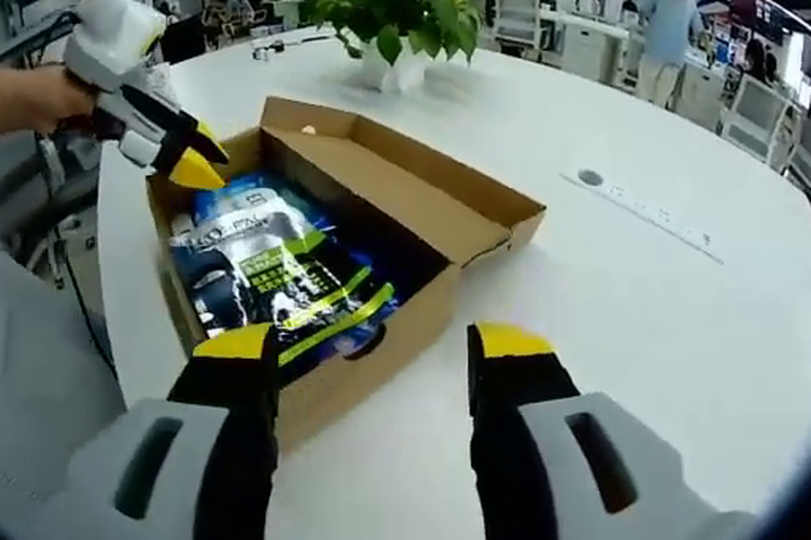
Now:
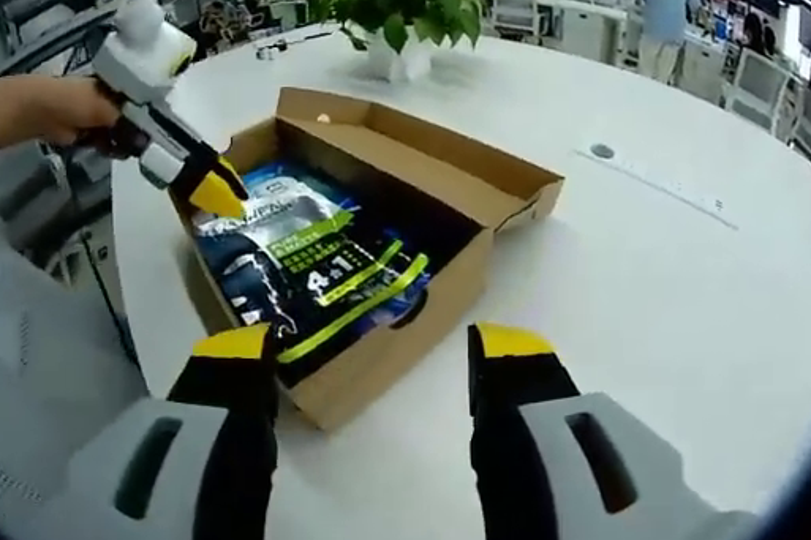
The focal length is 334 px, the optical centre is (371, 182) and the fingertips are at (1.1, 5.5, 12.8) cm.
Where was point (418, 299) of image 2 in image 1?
[377, 331]
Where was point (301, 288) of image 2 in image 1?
[266, 309]
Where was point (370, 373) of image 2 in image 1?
[328, 398]
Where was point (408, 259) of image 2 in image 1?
[374, 288]
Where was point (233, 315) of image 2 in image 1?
[199, 331]
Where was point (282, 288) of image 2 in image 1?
[248, 307]
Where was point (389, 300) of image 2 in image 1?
[352, 328]
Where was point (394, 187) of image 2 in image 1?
[368, 211]
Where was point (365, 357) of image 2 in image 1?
[324, 383]
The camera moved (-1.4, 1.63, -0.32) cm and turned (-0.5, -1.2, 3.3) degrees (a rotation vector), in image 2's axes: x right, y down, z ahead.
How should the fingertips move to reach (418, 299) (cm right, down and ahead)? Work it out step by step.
Match in image 1: (377, 331)
Lens distortion: too large to triangulate
Depth ≈ 17.0 cm
Right of the camera ≈ 2.5 cm
Down from the camera ≈ 6.3 cm
Offset = (right, down, depth) - fingertips = (2.5, 6.3, 17.0) - (1.1, 5.5, 12.8) = (1.4, 0.8, 4.2) cm
Would the fingertips close on that exact spot? no
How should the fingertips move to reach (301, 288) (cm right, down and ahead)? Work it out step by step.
Match in image 1: (266, 309)
Lens distortion: too large to triangulate
Depth ≈ 20.5 cm
Right of the camera ≈ -4.5 cm
Down from the camera ≈ 6.9 cm
Offset = (right, down, depth) - fingertips = (-4.5, 6.9, 20.5) - (1.1, 5.5, 12.8) = (-5.6, 1.4, 7.7) cm
Would the fingertips close on that exact spot? no
